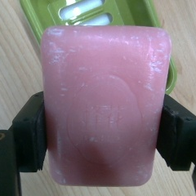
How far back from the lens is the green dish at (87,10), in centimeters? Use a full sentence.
The z-distance from the camera to the green dish at (87,10) is 14.7 cm.

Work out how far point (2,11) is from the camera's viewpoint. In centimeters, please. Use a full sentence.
The z-distance from the camera to point (2,11) is 14.9 cm.

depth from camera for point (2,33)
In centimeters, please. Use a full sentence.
Seen from the camera, point (2,33) lies at a depth of 15.0 cm.

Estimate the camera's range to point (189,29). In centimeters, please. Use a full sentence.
The range from the camera to point (189,29) is 18.5 cm.

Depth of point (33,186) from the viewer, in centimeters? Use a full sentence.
The depth of point (33,186) is 16.7 cm.

